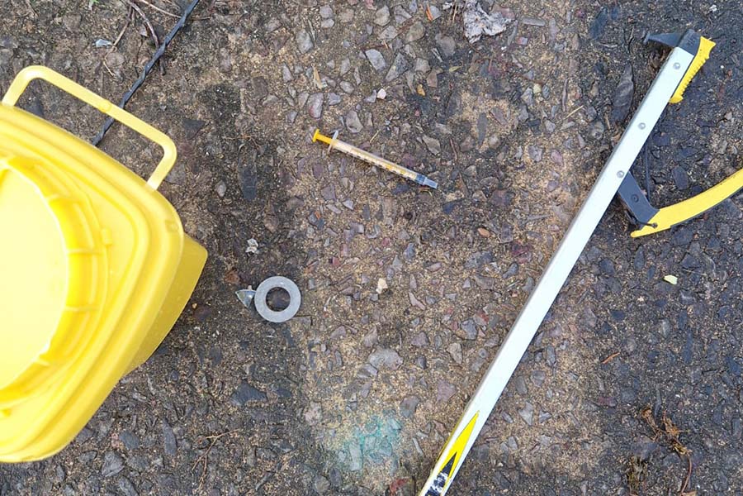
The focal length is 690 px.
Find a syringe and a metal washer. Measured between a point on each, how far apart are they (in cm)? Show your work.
Syringe: pixel (373, 159), depth ~ 63.1 cm
Metal washer: pixel (264, 294), depth ~ 63.0 cm
Gap in the image plane ~ 15.9 cm
Depth gap = 63.1 - 63.0 = 0.1 cm
Distance = sqrt(gap in the image plane**2 + depth gap**2) = sqrt(15.9**2 + 0.1**2) = 15.9 cm
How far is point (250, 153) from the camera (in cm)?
63.8
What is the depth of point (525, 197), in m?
0.642
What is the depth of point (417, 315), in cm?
64.0
